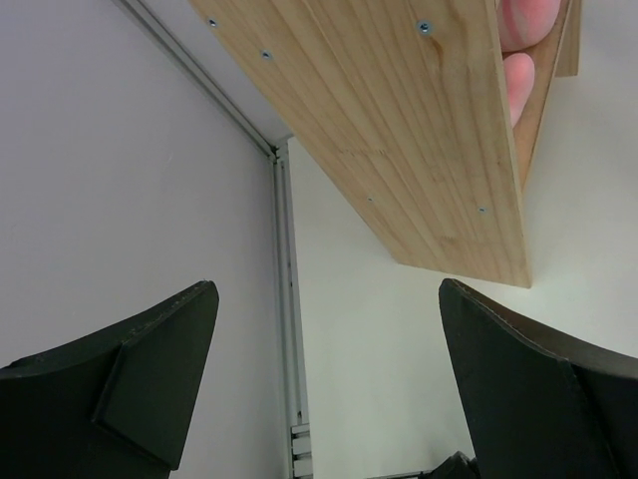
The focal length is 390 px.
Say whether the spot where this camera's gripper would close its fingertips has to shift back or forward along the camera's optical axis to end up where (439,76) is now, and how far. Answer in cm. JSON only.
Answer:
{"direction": "forward", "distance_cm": 10.9}

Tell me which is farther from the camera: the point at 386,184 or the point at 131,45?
the point at 131,45

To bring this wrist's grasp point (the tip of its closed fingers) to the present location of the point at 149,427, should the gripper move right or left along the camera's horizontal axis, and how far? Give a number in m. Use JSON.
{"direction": "left", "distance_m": 0.044}

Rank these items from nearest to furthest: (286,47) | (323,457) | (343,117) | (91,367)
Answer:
(91,367), (286,47), (343,117), (323,457)

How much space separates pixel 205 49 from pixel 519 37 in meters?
0.579

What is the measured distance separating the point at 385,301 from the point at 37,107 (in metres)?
0.531

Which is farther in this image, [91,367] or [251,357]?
[251,357]

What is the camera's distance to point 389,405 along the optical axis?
551mm

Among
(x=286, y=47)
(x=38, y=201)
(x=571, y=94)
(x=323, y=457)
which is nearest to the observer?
(x=286, y=47)

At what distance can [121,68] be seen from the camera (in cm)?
59.5

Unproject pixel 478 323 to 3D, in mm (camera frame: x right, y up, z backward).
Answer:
(43, -23, -108)

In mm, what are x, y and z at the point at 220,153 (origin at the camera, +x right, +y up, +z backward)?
(-206, 173, -776)

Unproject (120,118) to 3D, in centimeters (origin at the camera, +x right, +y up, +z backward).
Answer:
(-29.6, 17.7, -56.1)

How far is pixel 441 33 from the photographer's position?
22.8 centimetres

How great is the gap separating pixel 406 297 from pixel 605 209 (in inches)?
11.87

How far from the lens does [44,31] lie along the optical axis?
1.614ft

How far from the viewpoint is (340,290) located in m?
0.675

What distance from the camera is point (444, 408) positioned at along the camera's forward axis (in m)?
0.516

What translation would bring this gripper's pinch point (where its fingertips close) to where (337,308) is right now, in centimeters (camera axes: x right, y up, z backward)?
(2.2, -9.7, -51.3)

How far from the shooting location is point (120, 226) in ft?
1.647

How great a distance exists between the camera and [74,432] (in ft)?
0.223

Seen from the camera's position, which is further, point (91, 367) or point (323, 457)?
point (323, 457)

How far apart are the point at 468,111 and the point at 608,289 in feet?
1.194

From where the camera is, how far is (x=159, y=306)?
11.3 centimetres

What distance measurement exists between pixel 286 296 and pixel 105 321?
35.6cm

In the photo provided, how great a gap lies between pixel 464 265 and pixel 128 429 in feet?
1.716

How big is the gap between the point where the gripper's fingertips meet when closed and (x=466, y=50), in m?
0.178
